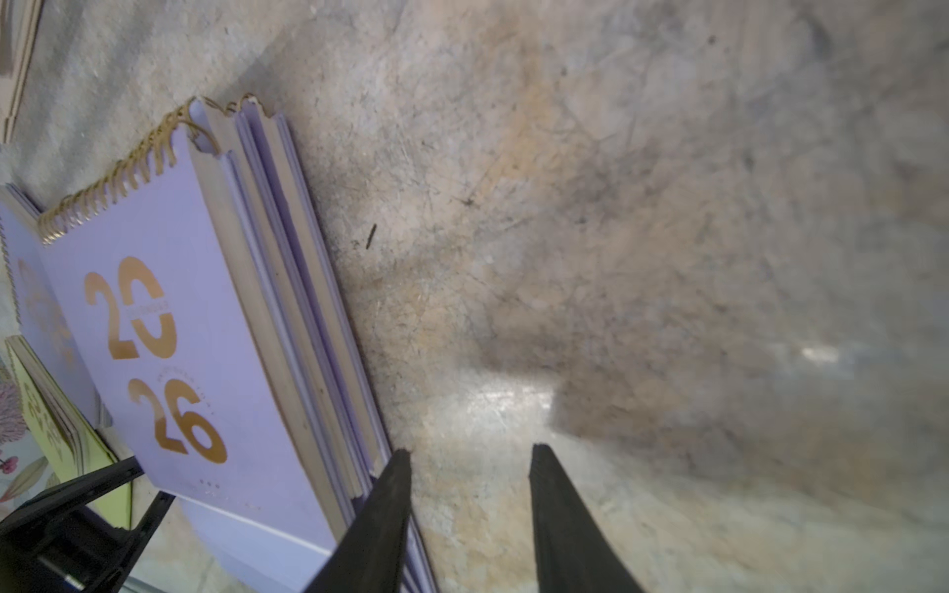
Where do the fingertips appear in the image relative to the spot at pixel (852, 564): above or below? The fingertips appear above the spot at pixel (852, 564) in the image.
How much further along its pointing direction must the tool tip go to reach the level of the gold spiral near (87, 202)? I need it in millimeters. 55 millimeters in the pointing direction.
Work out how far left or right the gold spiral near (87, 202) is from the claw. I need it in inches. 5 inches left.
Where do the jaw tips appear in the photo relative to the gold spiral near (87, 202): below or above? The jaw tips appear below the gold spiral near (87, 202) in the photo.
